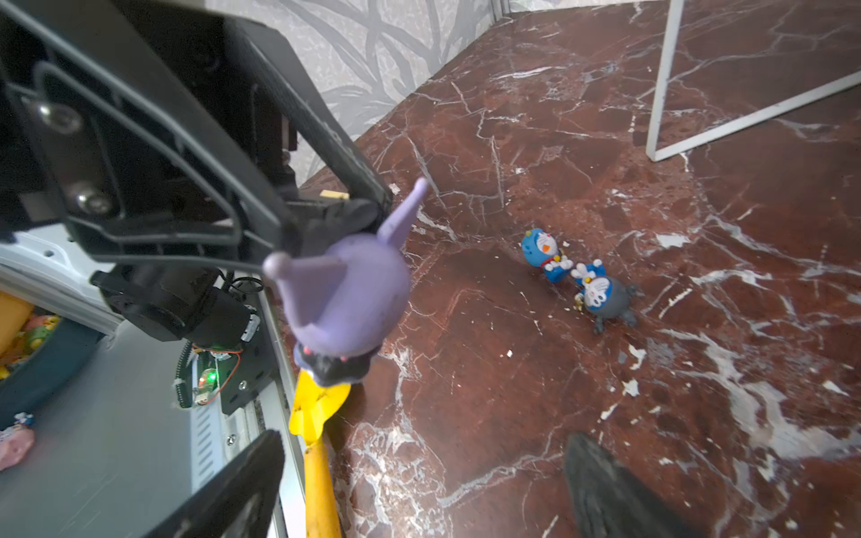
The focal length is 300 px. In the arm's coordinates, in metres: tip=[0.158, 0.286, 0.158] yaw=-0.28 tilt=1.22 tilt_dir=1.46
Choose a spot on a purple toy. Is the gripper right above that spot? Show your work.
Purple toy: pixel (345, 290)
Where the gripper would land: (510, 499)
Offset right in the image ≈ 0.004 m
Offset up in the image ≈ 0.020 m
Image right, in the arm's axes = (cos(yaw), sin(yaw)) = (cos(-0.28), sin(-0.28)) = (0.961, -0.276)
Image up, in the arm's axes = (-sin(yaw), cos(yaw)) = (0.276, 0.961)
Move = offset right × image right + offset up × image up = 0.004 × (0.961, -0.276) + 0.020 × (0.276, 0.961) = (0.009, 0.018) m
New position = tip + move = (0.158, 0.286) + (0.009, 0.018) = (0.167, 0.304) m
Length of the move = √(0.009² + 0.018²) = 0.02012 m
Lined up (within 0.02 m)? 0.02012 ≥ 0.02, so no
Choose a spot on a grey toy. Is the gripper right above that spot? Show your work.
Grey toy: pixel (605, 297)
Where the gripper would land: (510, 499)
Offset right in the image ≈ 0.096 m
Offset up in the image ≈ 0.105 m
Image right, in the arm's axes = (cos(yaw), sin(yaw)) = (cos(-0.28), sin(-0.28)) = (0.961, -0.276)
Image up, in the arm's axes = (-sin(yaw), cos(yaw)) = (0.276, 0.961)
Move = offset right × image right + offset up × image up = 0.096 × (0.961, -0.276) + 0.105 × (0.276, 0.961) = (0.121, 0.074) m
New position = tip + move = (0.158, 0.286) + (0.121, 0.074) = (0.279, 0.360) m
Length of the move = √(0.121² + 0.074²) = 0.142 m
Lined up (within 0.02 m)? 0.142 ≥ 0.02, so no
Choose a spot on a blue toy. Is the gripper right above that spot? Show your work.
Blue toy: pixel (542, 253)
Where the gripper would land: (510, 499)
Offset right in the image ≈ 0.066 m
Offset up in the image ≈ 0.160 m
Image right, in the arm's axes = (cos(yaw), sin(yaw)) = (cos(-0.28), sin(-0.28)) = (0.961, -0.276)
Image up, in the arm's axes = (-sin(yaw), cos(yaw)) = (0.276, 0.961)
Move = offset right × image right + offset up × image up = 0.066 × (0.961, -0.276) + 0.160 × (0.276, 0.961) = (0.108, 0.136) m
New position = tip + move = (0.158, 0.286) + (0.108, 0.136) = (0.266, 0.422) m
Length of the move = √(0.108² + 0.136²) = 0.174 m
Lined up (within 0.02 m)? 0.174 ≥ 0.02, so no
